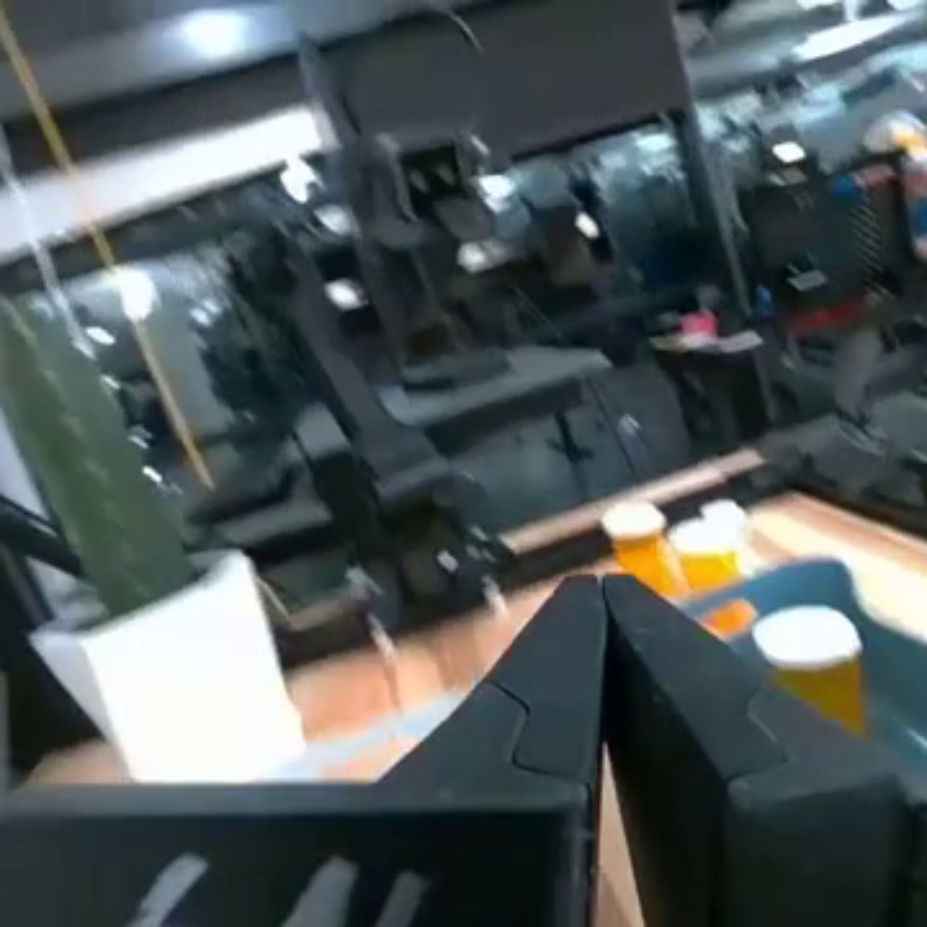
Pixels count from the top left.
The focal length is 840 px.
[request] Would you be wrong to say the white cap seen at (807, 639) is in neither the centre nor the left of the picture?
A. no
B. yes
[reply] A
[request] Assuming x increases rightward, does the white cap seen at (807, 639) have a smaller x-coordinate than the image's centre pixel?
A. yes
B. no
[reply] B
